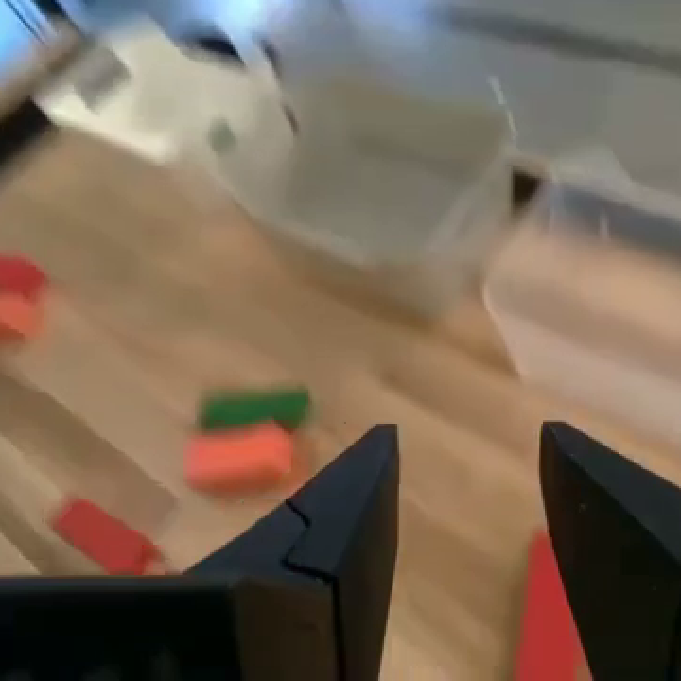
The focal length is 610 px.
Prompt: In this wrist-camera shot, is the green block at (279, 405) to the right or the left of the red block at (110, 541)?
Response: right

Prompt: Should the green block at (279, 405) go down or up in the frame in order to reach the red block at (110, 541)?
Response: down

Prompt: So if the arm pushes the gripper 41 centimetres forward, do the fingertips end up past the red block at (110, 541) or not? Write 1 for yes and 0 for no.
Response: 1

